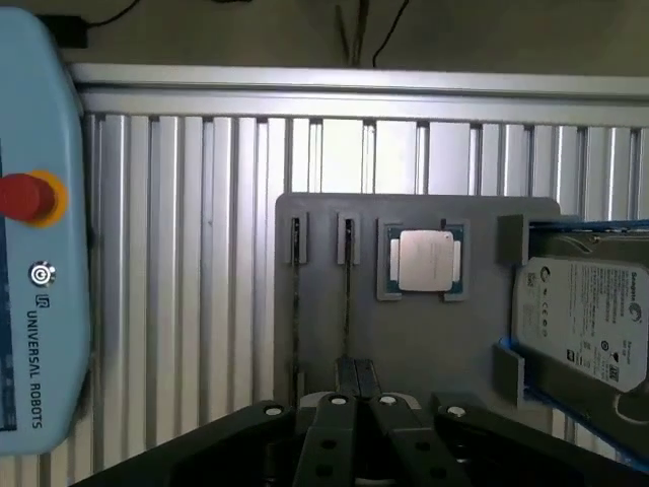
Say the depth of the silver processor at [423, 261].
0.276 metres
If you measured from the camera, how much farther would the surface at [402, 58] be than the tray at [427, 344]?
0.843 metres
Has the blue teach pendant at [41, 233] got more than 0.11 metres of space between it and the camera? Reply YES or NO.
YES
Distance of the surface at [427, 145] from camera < 0.5 metres? Reply YES or NO.
YES
What depth would a depth sensor at the camera report for the surface at [394, 279]?
0.278 metres
Quick one: depth of the surface at [246, 78]?
0.293 metres
